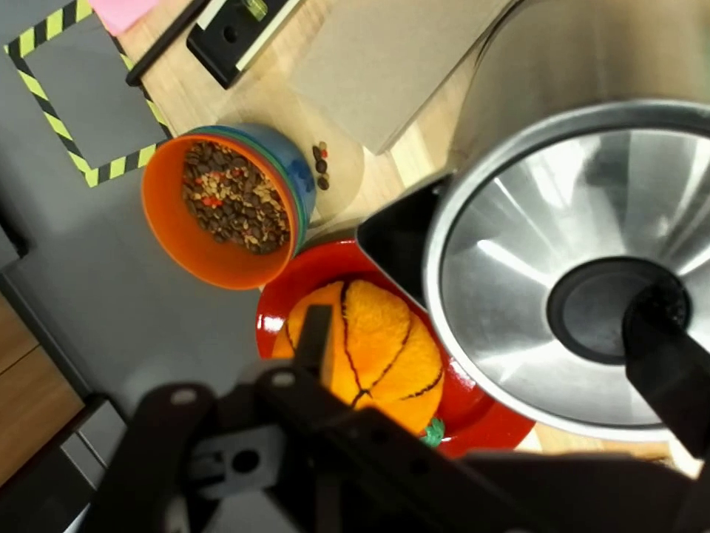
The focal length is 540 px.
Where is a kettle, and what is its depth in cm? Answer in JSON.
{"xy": [638, 176], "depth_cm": 14.0}
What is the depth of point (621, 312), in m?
0.156
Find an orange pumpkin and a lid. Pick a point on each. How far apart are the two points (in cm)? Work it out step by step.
Orange pumpkin: at (385, 354), depth ≈ 38.8 cm
Lid: at (625, 209), depth ≈ 14.5 cm
Offset in the image plane ≈ 10.0 cm
Depth offset = 38.8 - 14.5 = 24.3 cm
Straight-line distance = sqrt(offset in the image plane^2 + depth offset^2) = sqrt(10.0^2 + 24.3^2) = 26.3 cm
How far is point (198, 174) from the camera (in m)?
0.407
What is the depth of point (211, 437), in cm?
10.4
